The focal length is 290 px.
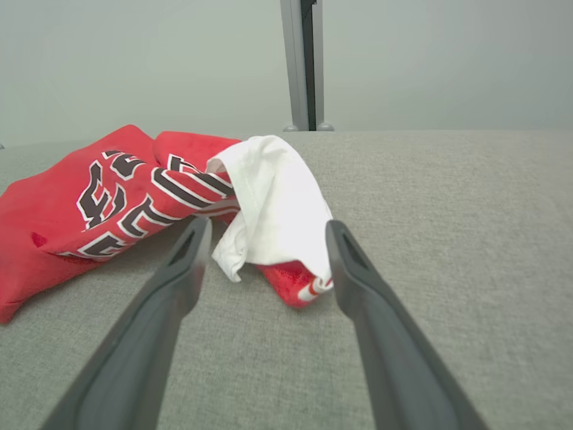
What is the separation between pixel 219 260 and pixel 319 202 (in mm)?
68

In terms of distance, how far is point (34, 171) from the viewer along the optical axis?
1.225 ft

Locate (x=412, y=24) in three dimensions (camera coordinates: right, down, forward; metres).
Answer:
(0.219, -0.333, 0.509)

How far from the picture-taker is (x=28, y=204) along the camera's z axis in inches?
9.15

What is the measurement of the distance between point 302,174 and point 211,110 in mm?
566

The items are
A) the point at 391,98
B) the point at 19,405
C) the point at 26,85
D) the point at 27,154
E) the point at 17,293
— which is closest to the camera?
the point at 19,405

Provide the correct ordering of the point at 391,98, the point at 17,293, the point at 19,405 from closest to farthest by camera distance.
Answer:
the point at 19,405 → the point at 17,293 → the point at 391,98

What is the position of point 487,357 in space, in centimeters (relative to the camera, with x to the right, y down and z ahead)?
(9.3, 6.6, 13.8)

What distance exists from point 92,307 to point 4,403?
2.42 inches

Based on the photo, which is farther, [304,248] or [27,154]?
[27,154]

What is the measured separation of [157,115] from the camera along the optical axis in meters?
0.703

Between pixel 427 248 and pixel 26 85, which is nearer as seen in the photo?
pixel 427 248

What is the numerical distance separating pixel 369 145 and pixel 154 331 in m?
0.295

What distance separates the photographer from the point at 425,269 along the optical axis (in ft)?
0.581

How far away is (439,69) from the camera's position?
0.546 meters

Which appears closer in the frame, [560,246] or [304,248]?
[304,248]

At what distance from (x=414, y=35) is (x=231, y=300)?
57.1 centimetres

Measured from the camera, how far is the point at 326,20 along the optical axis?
1.735ft

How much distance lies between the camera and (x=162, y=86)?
65.0cm

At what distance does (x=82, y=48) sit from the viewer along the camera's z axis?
61.6cm

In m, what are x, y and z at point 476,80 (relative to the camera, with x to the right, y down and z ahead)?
(0.350, -0.247, 0.544)

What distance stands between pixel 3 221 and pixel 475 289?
1.037 ft

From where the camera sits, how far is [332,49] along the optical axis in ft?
1.828
